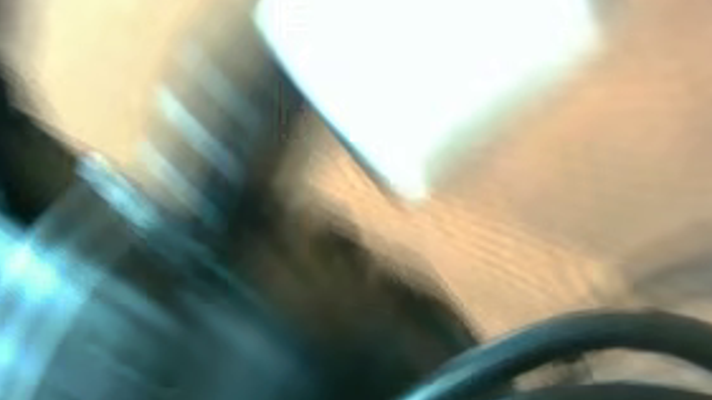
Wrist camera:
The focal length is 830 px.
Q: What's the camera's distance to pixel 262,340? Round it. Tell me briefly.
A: 10 cm from the camera.
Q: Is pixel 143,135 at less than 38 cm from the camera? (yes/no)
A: No
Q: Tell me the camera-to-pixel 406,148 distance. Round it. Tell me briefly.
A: Somewhere near 12 cm.
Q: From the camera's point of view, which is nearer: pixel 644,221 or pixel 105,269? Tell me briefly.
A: Pixel 105,269.
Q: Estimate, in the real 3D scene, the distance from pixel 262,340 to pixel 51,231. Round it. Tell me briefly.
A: Looks like 5 cm.
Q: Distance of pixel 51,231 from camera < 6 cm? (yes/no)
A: No
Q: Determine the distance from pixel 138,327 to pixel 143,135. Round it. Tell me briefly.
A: Close to 79 cm.
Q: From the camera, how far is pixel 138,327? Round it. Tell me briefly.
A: That's 10 cm.
